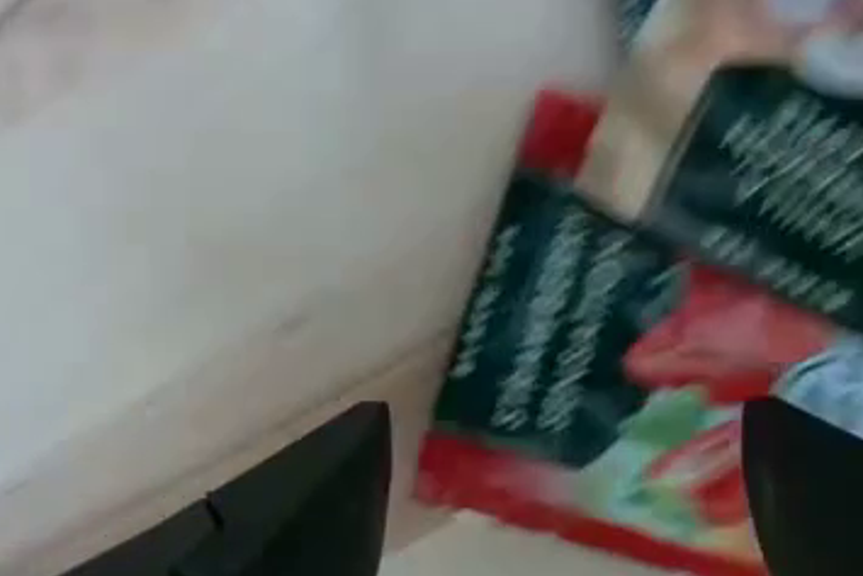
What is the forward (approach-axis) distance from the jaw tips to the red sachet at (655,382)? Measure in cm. That'd be 1.5cm.
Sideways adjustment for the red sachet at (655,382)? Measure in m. Close to 0.014m to the right.
